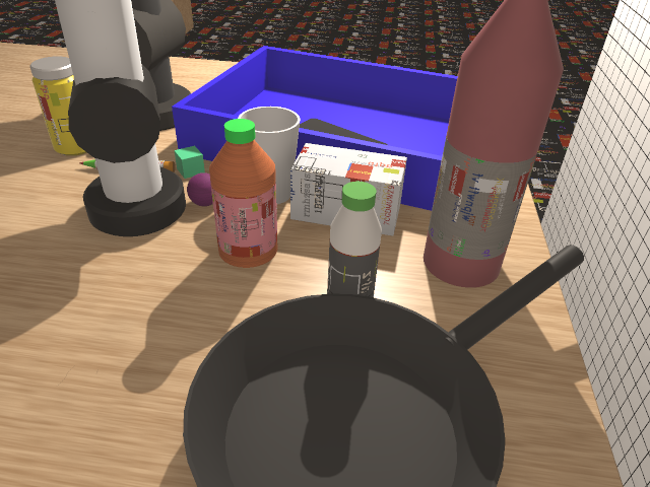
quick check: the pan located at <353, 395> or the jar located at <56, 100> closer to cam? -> the pan
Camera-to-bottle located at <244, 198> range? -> 0.535 metres
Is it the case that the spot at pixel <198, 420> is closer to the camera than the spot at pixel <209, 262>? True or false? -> true
